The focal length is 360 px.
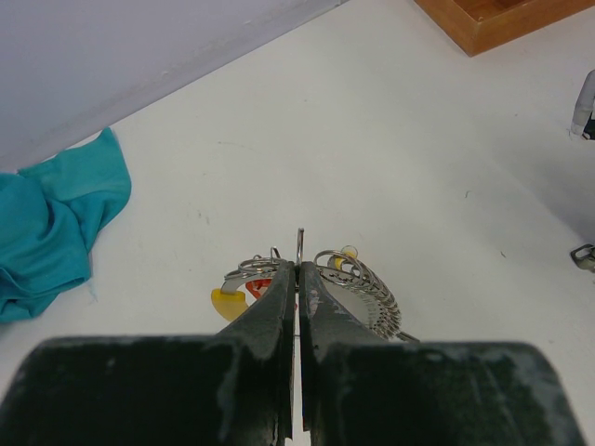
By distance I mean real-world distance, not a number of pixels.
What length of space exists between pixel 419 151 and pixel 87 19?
451mm

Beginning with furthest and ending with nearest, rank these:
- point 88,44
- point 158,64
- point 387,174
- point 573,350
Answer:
point 158,64
point 88,44
point 387,174
point 573,350

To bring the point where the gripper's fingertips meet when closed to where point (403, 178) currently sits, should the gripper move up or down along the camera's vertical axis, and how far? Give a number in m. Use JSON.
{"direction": "up", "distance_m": 0.068}

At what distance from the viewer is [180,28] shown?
0.52m

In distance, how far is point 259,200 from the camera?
436 mm

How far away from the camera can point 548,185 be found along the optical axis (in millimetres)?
372

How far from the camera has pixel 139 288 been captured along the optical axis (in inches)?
16.23

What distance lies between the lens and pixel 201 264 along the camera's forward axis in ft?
1.35

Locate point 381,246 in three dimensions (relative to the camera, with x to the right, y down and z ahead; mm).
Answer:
(81, 25, 377)

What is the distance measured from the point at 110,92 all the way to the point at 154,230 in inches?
9.96

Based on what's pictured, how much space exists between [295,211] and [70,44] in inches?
14.77

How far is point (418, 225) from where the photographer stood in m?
0.38

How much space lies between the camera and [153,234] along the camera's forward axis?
443mm

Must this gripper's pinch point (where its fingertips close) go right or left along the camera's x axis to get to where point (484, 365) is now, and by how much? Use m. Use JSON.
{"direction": "right", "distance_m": 0.018}

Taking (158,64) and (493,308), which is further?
(158,64)

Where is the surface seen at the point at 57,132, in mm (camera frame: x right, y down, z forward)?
(-376, -138, 548)

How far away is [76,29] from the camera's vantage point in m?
0.46

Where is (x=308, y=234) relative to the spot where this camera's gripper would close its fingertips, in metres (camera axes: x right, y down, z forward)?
(0.008, -0.006, 0.252)

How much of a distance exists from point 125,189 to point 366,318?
415 millimetres

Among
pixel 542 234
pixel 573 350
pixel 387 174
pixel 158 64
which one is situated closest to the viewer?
pixel 573 350

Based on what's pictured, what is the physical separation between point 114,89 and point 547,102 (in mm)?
586

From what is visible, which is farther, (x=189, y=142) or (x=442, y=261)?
(x=189, y=142)

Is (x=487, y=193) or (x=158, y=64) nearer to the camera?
(x=487, y=193)

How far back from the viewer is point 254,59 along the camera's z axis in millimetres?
561

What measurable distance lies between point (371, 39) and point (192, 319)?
45.5 cm

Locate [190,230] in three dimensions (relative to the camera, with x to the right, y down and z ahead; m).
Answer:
(-0.136, 0.010, 0.436)

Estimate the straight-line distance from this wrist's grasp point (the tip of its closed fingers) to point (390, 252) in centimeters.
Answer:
24.2
